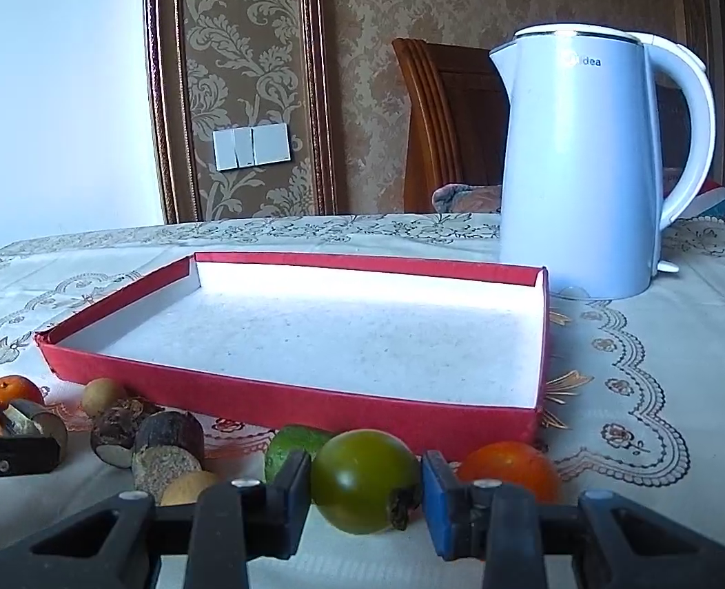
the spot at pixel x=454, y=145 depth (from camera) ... 1283 mm
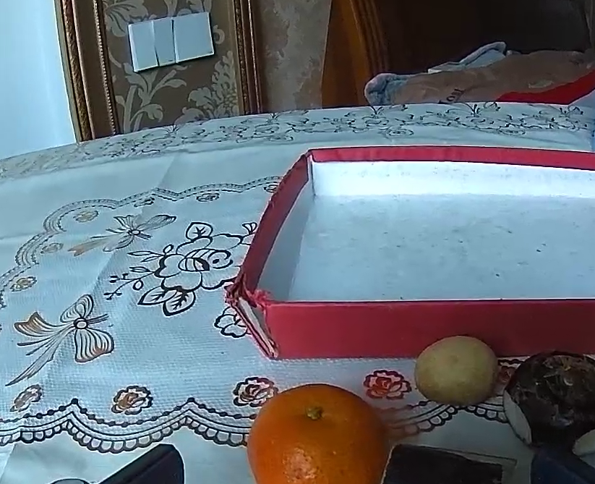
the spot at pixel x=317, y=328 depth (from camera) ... 209 mm
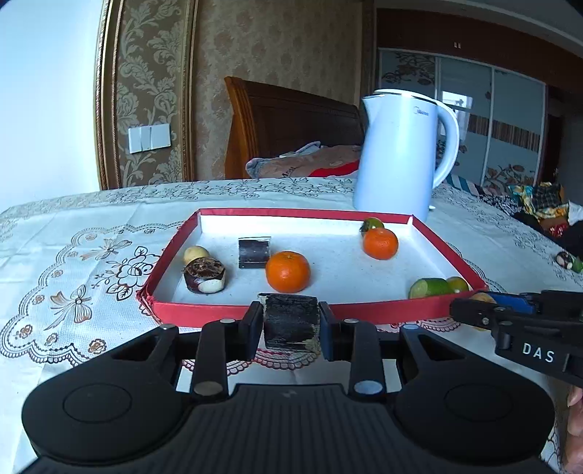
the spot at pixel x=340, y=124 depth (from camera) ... 2060 mm
